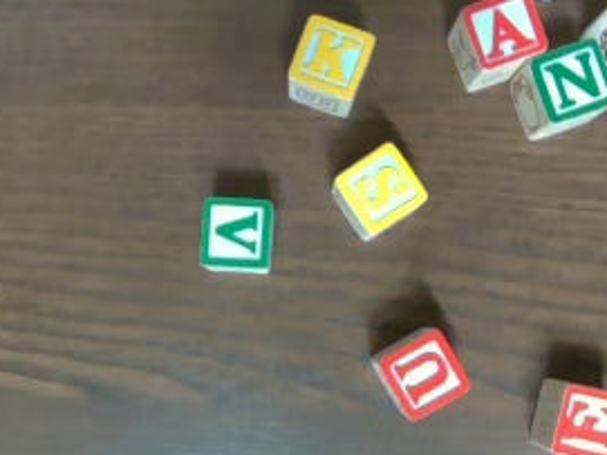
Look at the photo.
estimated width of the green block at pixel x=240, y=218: 3.1 centimetres
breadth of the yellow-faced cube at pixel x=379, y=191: 3.3 centimetres
